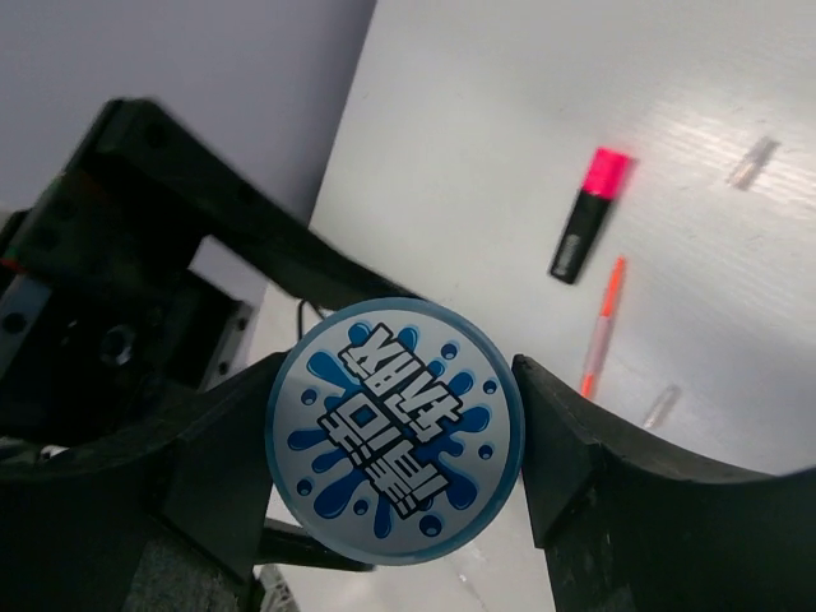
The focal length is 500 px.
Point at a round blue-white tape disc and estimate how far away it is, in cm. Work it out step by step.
Pixel: (395, 417)
Opposite edges: (394, 298), (394, 564)
Span in pixels = 564 - 298 = 266 px
Physical span ~ 6.1 cm
Distance from the camera = focal length * physical span / span in pixels = 500 * 6.1 / 266 = 11.5 cm
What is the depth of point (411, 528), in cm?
11.3
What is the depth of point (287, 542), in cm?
14.7
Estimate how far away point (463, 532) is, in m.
0.112
